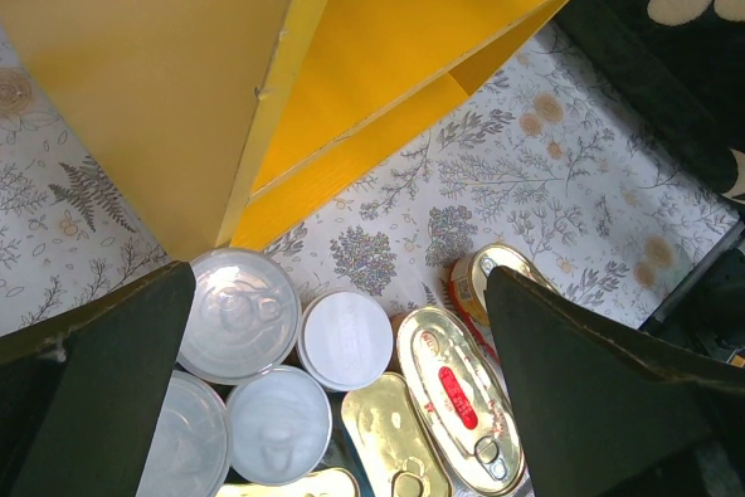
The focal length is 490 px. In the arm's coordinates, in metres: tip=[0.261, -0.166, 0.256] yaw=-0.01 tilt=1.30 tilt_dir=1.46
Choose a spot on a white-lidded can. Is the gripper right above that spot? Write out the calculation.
White-lidded can: pixel (243, 325)
Going straight down, the gripper lands at: (268, 330)
Gap right in the picture ≈ -0.012 m
Gap up in the picture ≈ 0.002 m
Picture right, in the arm's axes = (cos(yaw), sin(yaw)) = (cos(-0.01), sin(-0.01)) = (1.000, -0.010)
Picture up, in the arm's axes = (-sin(yaw), cos(yaw)) = (0.010, 1.000)
Move = gap right × picture right + gap up × picture up = -0.012 × (1.000, -0.010) + 0.002 × (0.010, 1.000) = (-0.012, 0.002) m
Goal = tip + move = (0.261, -0.166) + (-0.012, 0.002) = (0.249, -0.164) m
Length of the move = √((-0.012)² + 0.002²) = 0.012 m
Lined up (within 0.02 m)? 0.012 < 0.02, so yes
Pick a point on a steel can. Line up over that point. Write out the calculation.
Steel can: pixel (332, 486)
Going straight down, the gripper lands at: (268, 330)
Gap right in the picture ≈ 0.065 m
Gap up in the picture ≈ -0.080 m
Picture right, in the arm's axes = (cos(yaw), sin(yaw)) = (cos(-0.01), sin(-0.01)) = (1.000, -0.010)
Picture up, in the arm's axes = (-sin(yaw), cos(yaw)) = (0.010, 1.000)
Move = gap right × picture right + gap up × picture up = 0.065 × (1.000, -0.010) + (-0.080) × (0.010, 1.000) = (0.064, -0.081) m
Goal = tip + move = (0.261, -0.166) + (0.064, -0.081) = (0.325, -0.247) m
Length of the move = √(0.064² + (-0.081)²) = 0.103 m
Lined up before the move (within 0.02 m)? 0.103 ≥ 0.02, so no
